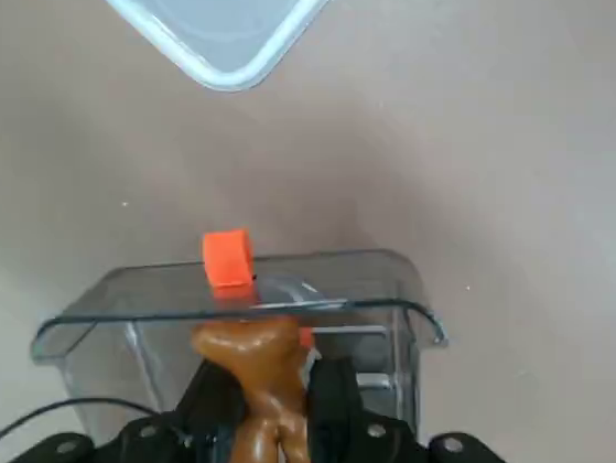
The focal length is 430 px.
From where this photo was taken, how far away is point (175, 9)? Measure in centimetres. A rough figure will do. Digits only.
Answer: 23
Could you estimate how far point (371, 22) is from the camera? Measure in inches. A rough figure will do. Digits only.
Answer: 9
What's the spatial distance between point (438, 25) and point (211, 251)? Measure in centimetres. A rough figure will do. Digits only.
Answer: 17
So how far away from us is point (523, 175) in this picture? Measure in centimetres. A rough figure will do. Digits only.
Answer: 24
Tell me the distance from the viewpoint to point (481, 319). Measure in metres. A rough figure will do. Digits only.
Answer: 0.28
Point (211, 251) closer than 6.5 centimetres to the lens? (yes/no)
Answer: No
